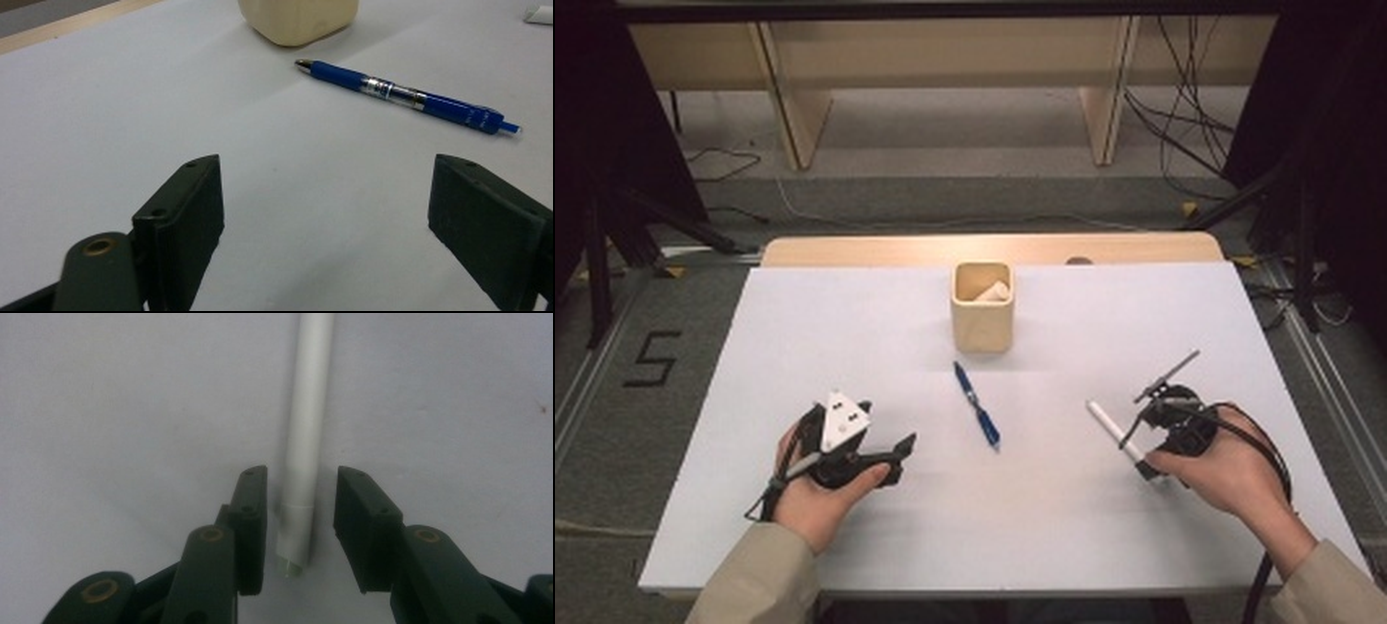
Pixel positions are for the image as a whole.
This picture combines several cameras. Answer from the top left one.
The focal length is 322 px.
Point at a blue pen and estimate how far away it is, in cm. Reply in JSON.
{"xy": [401, 94], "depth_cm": 20.4}
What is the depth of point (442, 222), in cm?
9.4
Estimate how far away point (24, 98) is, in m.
0.25
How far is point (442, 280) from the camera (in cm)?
13.7
